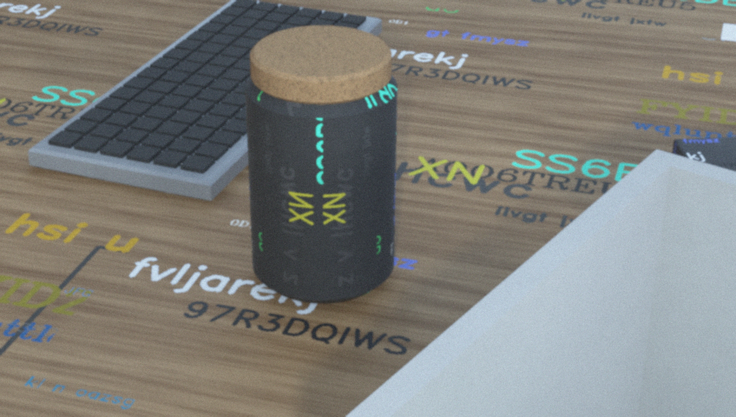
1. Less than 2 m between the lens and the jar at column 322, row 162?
yes
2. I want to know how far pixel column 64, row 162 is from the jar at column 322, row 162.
I'd say 0.242 m.
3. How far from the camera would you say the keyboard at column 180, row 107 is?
0.902 m from the camera.
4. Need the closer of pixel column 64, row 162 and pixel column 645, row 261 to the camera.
Pixel column 645, row 261 is closest.
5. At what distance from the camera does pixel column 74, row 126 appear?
Approximately 0.872 m.
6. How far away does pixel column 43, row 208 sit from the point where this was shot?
Close to 0.810 m.
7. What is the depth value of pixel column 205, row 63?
About 0.968 m from the camera.
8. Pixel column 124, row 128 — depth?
The camera is 0.875 m from pixel column 124, row 128.
